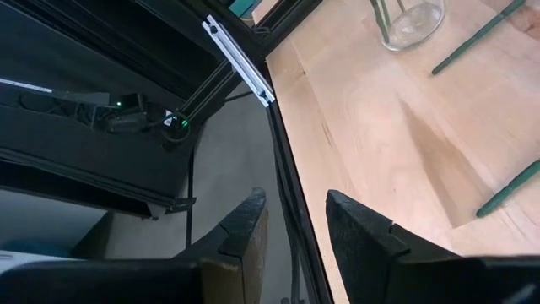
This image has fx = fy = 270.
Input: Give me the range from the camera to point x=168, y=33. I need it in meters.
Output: 2.4 m
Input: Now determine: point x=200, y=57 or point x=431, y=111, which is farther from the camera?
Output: point x=200, y=57
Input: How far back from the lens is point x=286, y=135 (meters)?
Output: 0.3 m
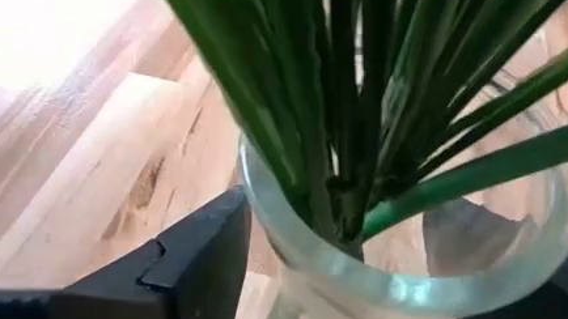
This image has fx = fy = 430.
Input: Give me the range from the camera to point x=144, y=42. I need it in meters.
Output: 0.3 m
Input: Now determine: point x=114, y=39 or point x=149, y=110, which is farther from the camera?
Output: point x=114, y=39
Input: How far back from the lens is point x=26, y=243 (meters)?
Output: 0.2 m
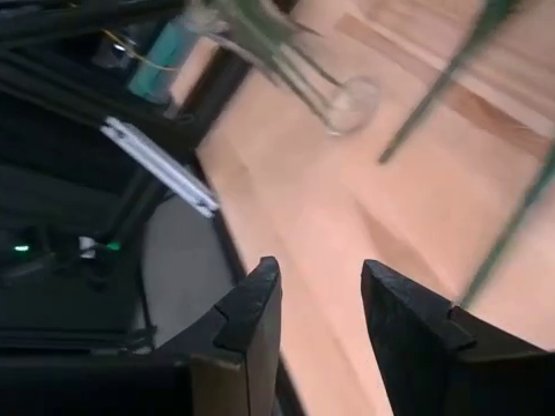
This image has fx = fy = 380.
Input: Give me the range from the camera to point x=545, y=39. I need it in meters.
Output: 0.2 m
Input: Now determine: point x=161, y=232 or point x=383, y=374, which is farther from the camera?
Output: point x=161, y=232
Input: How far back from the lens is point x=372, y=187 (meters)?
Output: 0.3 m
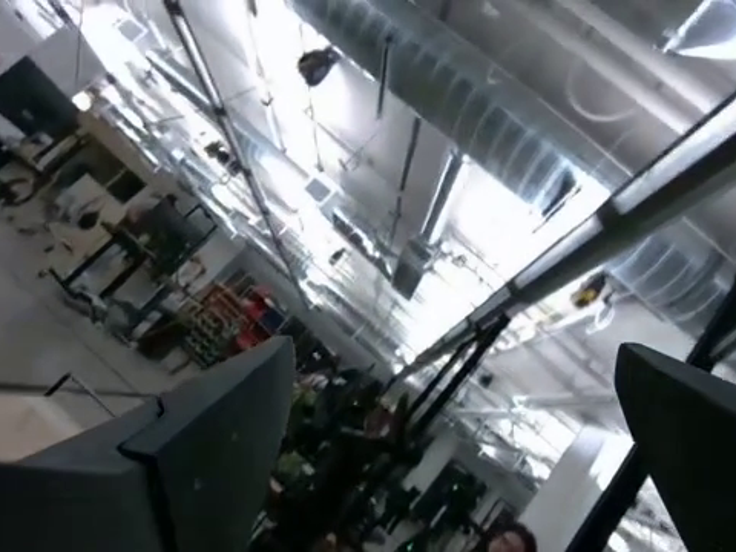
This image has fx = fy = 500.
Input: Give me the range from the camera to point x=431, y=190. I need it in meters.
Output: 3.6 m
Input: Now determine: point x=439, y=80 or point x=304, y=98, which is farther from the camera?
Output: point x=304, y=98
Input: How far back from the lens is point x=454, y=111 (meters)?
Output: 2.3 m
